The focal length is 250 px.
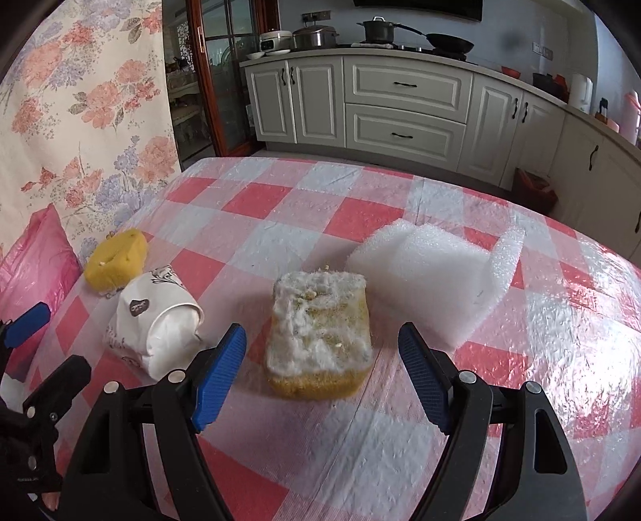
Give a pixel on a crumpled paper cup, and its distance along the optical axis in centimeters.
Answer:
(158, 321), 9.6 centimeters

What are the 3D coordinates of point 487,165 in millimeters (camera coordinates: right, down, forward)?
(964, -579, 1117)

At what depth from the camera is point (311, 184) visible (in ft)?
0.815

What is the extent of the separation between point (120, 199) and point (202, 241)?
17.64 inches

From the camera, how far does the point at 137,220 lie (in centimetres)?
24.7

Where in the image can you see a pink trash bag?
(30, 269)

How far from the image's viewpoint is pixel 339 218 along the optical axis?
20.8 centimetres

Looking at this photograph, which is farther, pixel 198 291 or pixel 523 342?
pixel 198 291

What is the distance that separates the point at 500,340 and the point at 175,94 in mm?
2183

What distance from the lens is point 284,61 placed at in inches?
46.66

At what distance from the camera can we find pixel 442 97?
0.990 metres

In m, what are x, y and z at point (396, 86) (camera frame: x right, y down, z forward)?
(0.412, -0.993, 1.069)

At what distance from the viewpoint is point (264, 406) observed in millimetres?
113

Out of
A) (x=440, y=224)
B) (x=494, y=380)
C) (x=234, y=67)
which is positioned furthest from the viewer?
(x=234, y=67)

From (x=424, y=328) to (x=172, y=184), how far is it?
0.355 meters

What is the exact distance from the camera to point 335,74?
1.157 meters

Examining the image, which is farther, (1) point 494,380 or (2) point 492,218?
(2) point 492,218

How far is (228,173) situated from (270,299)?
213 mm

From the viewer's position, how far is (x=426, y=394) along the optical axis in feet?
0.255
